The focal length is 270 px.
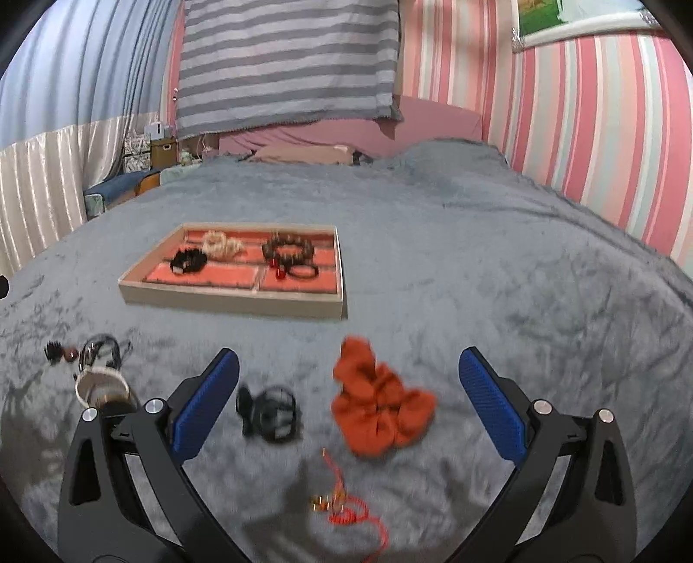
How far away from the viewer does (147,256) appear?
14.09 inches

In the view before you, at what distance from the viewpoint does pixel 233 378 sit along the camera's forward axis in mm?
102

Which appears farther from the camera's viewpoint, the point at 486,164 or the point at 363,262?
the point at 486,164

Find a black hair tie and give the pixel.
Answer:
(268, 413)

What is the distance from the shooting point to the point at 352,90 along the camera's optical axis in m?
1.525

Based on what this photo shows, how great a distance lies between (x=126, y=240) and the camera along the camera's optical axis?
475mm

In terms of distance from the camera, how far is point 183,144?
69.73 inches

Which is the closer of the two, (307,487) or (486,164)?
(307,487)

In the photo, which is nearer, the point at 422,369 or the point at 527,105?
the point at 422,369

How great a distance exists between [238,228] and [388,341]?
1.217 feet

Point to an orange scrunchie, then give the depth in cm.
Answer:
[376, 411], 18.9 cm

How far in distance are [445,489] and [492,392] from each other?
15.3 cm

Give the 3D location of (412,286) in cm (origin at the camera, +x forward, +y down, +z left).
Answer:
(40.0, 1.6, -10.0)

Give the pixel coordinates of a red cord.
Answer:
(346, 510)

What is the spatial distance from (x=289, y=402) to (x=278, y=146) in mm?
1810

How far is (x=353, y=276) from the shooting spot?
0.424 meters

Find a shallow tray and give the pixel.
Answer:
[234, 299]

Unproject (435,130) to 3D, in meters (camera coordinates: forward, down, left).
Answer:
(1.648, -1.040, -0.629)

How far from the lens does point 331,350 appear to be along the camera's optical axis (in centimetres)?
28.1

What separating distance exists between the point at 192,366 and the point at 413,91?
2133mm

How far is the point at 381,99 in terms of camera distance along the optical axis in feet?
4.869
